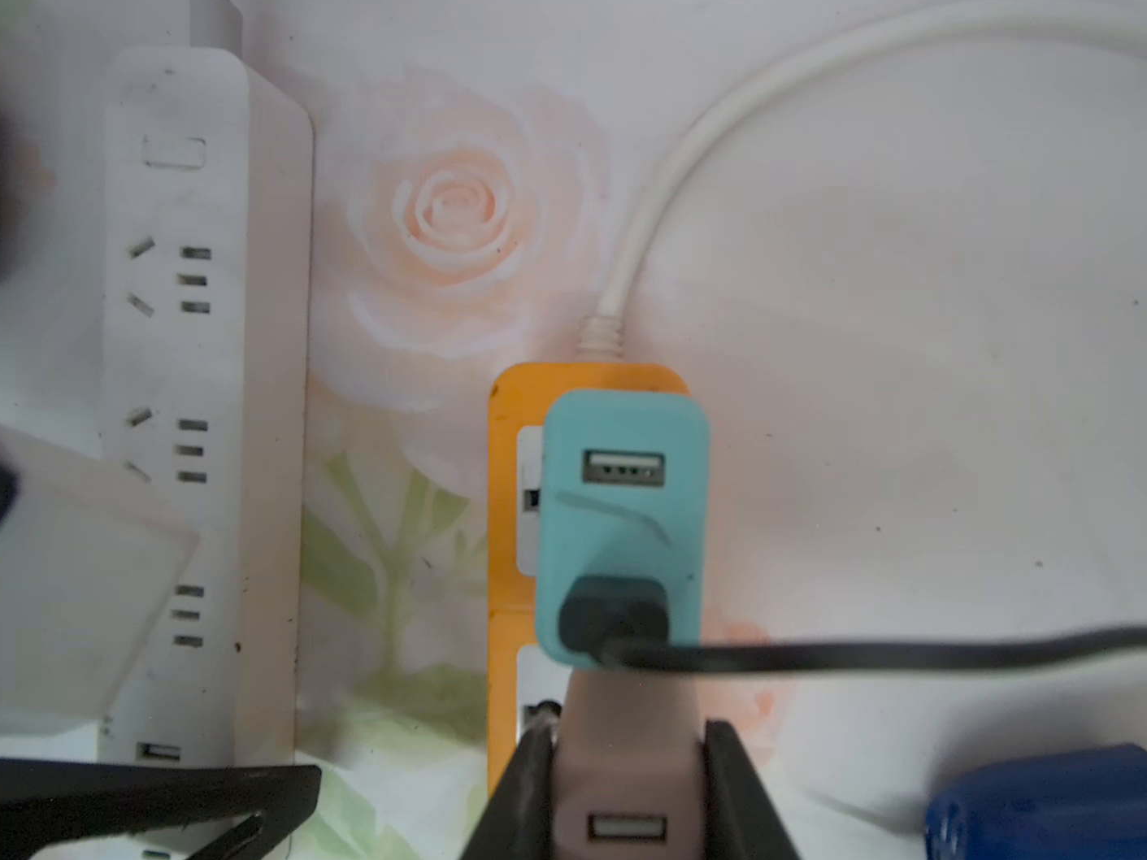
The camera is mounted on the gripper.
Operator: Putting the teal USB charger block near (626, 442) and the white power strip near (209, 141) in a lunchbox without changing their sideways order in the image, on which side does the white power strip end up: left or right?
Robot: left
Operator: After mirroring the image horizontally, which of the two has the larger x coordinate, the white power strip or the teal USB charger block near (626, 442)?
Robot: the white power strip
